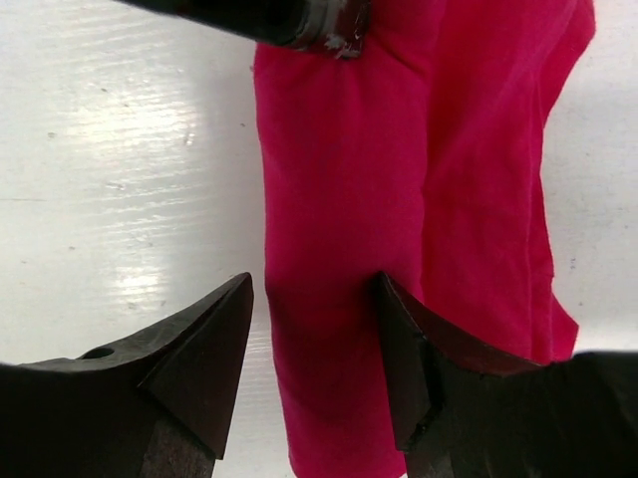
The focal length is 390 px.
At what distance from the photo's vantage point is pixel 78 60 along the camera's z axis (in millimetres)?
152

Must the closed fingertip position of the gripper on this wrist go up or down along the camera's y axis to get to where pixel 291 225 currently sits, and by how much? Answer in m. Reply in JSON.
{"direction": "up", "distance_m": 0.022}

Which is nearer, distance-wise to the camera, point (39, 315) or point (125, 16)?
point (125, 16)

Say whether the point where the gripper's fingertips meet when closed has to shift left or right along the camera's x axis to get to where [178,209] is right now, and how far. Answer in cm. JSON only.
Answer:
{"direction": "left", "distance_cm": 5.8}

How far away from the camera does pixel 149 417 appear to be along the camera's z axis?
6.5 cm

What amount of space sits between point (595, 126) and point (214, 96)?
0.17 m

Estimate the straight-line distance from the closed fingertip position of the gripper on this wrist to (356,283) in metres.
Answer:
0.02

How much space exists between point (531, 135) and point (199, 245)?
0.15 meters

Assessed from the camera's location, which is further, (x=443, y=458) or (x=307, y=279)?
(x=307, y=279)

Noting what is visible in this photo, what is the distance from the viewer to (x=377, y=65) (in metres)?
0.13

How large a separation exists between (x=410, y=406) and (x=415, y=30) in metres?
0.12

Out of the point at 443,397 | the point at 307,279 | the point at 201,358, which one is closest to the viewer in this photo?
the point at 443,397

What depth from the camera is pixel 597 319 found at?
0.19m

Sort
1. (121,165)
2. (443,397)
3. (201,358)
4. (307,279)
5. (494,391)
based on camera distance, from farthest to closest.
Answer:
(121,165)
(307,279)
(201,358)
(443,397)
(494,391)

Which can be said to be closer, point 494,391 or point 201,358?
point 494,391

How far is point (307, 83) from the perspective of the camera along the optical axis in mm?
130

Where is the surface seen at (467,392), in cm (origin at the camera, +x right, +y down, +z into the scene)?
(1.8, 2.1, 5.1)

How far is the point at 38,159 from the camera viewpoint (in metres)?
0.16

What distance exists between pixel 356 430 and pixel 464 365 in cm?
9.5

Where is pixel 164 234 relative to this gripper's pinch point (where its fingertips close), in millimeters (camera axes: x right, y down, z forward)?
(-65, -20, 20)

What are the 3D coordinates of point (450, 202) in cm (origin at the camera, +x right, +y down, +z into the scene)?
(5.2, -1.5, 16.5)

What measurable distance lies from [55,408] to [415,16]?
141 millimetres

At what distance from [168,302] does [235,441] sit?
0.261 ft

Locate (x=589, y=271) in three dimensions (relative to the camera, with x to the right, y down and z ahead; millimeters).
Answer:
(126, 17, 187)

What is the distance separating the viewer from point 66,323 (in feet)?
0.58

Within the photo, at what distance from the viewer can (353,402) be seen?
145 millimetres

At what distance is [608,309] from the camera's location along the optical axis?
0.629 ft
